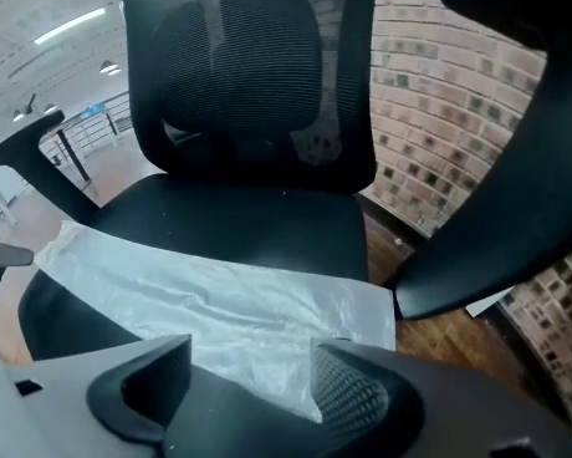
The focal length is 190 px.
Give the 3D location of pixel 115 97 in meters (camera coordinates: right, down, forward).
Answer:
(-2.954, -2.578, 2.204)

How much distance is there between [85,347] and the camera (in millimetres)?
104

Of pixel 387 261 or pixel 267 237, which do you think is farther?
pixel 387 261

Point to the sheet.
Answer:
(225,306)

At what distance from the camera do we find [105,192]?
1264mm

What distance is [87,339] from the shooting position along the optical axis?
11.1 cm

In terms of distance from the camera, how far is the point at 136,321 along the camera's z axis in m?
0.139

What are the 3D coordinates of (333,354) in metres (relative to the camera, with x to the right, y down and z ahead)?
(0.022, 0.052, 0.070)

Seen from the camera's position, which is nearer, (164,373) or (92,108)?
(164,373)

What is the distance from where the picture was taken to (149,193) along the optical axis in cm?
28.0

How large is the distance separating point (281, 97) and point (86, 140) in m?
4.313

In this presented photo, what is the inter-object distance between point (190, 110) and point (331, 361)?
380 millimetres

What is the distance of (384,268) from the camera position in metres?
0.650

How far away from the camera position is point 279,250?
0.709 ft

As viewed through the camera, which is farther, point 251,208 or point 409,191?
point 409,191

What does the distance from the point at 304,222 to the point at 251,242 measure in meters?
0.076

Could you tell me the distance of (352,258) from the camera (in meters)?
0.217

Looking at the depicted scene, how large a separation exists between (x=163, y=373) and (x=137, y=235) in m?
0.234
